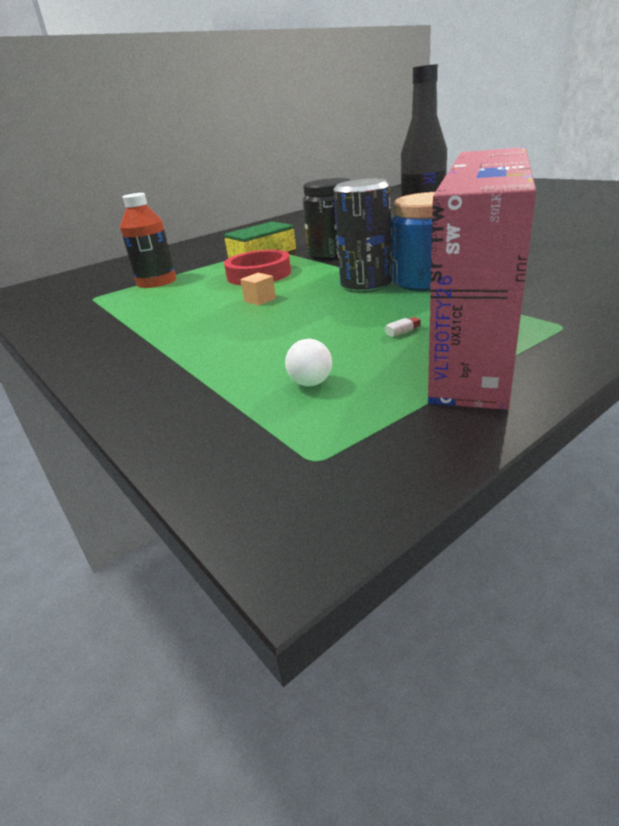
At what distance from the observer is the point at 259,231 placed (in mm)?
807

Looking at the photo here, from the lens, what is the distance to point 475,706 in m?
0.842

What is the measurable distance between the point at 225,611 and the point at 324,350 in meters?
0.223

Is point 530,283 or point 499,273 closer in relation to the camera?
point 499,273

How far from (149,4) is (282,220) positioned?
1029 millimetres

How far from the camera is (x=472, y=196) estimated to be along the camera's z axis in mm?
303

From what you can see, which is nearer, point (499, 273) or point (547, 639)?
point (499, 273)

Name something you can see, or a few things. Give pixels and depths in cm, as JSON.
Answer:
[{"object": "sponge", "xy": [261, 239], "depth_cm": 79.3}]

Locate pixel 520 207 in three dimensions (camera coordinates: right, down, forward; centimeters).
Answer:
(12.6, -12.2, 29.9)

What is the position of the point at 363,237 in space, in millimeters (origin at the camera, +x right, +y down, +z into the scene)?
(63, -205, 585)

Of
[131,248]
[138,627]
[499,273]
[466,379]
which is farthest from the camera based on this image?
[138,627]

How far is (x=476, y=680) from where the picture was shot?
0.878 meters

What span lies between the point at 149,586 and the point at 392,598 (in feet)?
1.773

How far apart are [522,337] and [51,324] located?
56.3 cm

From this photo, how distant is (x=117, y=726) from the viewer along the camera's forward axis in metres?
0.875

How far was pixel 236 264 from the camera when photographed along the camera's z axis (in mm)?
747

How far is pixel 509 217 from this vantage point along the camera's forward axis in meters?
0.303

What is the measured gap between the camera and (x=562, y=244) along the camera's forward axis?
711 mm
